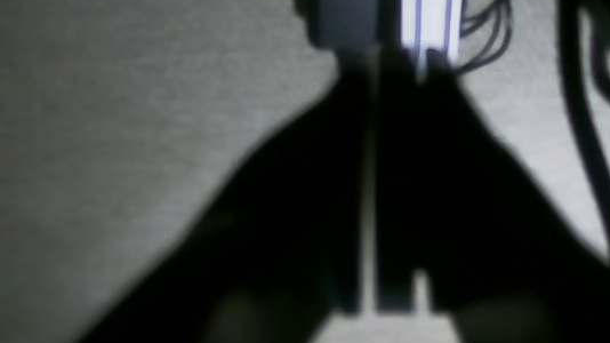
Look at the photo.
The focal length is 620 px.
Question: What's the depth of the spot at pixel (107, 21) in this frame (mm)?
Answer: Somewhere near 679 mm.

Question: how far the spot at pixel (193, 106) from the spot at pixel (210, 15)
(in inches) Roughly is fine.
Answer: Just about 5 in.

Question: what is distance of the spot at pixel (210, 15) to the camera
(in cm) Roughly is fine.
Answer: The camera is 67 cm from the spot at pixel (210, 15).

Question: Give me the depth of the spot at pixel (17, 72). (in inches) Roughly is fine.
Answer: The depth is 28 in.

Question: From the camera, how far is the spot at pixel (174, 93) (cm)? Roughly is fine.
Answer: It's roughly 74 cm from the lens.

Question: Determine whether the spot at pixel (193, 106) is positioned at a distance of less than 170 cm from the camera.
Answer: Yep.

